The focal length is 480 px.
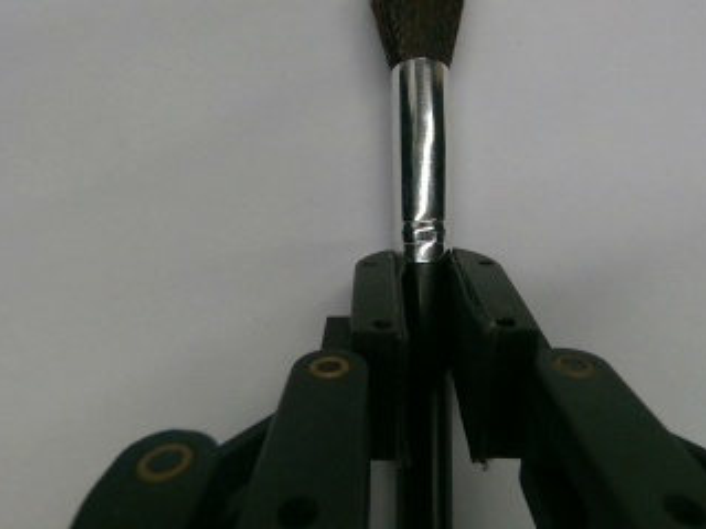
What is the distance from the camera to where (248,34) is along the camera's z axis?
121 millimetres

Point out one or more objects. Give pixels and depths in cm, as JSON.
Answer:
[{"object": "silver ferrule", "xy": [422, 155], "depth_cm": 9.1}]

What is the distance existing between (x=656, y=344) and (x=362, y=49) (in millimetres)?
100

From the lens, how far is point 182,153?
118mm

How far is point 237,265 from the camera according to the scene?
113 mm

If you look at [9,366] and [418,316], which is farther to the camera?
[9,366]

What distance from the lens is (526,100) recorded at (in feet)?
0.38

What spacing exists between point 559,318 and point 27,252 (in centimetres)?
12.6

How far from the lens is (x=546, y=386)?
64 millimetres

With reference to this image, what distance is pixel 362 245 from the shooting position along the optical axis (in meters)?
0.11

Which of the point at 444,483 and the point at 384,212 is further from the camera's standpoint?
the point at 384,212

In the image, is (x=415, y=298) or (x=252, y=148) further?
(x=252, y=148)

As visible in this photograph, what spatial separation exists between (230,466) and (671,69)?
13.3 cm

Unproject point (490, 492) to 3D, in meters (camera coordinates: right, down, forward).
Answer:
(0.028, 0.046, 0.095)

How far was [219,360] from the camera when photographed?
11.0 cm

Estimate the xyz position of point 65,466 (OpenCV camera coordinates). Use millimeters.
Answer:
(-64, 45, 108)

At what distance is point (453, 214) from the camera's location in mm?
112
